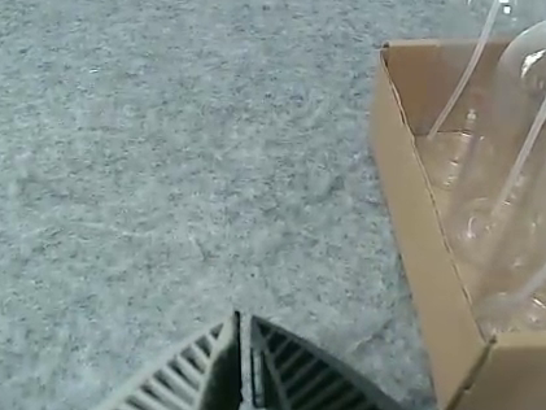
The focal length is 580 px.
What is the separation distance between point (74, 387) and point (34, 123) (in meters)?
0.164

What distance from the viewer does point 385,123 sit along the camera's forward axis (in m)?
0.295

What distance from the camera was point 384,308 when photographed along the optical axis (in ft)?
0.884

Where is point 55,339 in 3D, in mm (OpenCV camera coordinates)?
(-94, 58, 256)

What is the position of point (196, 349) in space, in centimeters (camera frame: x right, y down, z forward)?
(-1.6, 3.0, 12.0)

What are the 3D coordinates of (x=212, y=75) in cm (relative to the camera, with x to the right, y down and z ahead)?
(-3.8, -8.0, 37.2)

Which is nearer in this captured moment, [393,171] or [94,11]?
[393,171]

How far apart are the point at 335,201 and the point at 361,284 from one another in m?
0.051

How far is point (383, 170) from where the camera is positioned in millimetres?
306

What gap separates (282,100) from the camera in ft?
1.173

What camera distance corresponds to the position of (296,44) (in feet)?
1.290

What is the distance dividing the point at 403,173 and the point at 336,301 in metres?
0.067

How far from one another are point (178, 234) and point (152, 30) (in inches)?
6.83

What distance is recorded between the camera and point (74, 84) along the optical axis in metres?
0.361

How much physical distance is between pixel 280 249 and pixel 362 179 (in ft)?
0.211

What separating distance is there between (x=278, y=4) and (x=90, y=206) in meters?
0.211

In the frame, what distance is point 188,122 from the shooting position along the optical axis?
0.343m

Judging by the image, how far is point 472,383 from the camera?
7.95 inches

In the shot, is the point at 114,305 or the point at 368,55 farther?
the point at 368,55

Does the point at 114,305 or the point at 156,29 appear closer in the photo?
the point at 114,305

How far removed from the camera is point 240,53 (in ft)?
1.269
